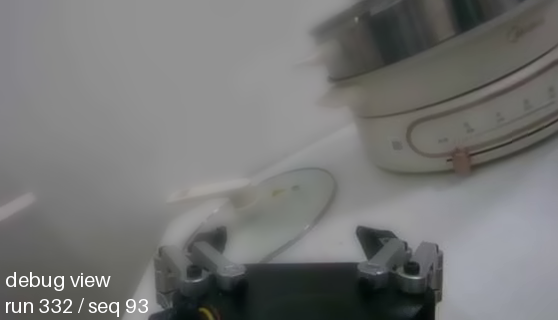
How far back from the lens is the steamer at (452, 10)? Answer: That's 30.2 cm.
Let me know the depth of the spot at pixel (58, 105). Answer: I'd say 71.6 cm.
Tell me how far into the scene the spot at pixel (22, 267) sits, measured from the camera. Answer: Close to 79.8 cm.
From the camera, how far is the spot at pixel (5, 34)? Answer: About 66.7 cm.
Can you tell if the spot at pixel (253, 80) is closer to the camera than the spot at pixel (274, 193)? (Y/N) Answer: N
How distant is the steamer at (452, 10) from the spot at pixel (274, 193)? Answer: About 36.2 cm apart.
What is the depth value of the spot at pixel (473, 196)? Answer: 33.4 cm from the camera.
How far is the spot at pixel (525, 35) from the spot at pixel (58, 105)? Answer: It's about 82.6 cm.
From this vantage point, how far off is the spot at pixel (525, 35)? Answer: It's roughly 30.1 cm from the lens.
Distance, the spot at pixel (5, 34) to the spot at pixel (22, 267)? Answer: approx 54.8 cm
